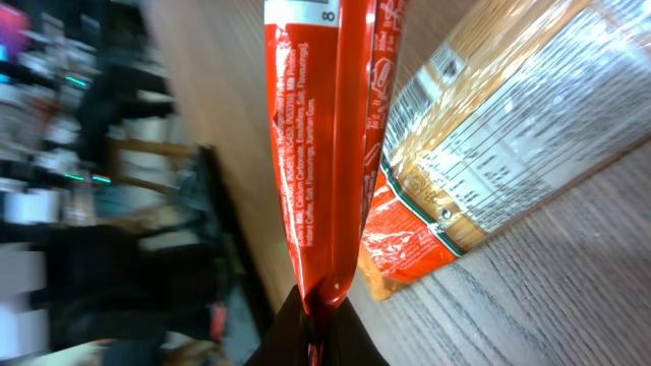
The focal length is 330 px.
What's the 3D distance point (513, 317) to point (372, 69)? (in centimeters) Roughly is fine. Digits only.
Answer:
15
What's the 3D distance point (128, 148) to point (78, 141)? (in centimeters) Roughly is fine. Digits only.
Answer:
20
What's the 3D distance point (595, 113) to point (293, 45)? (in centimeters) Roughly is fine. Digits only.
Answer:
11
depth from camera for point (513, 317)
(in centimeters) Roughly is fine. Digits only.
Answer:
16
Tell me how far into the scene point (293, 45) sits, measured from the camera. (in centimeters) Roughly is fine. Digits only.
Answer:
6
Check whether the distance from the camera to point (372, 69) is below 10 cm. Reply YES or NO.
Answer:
YES
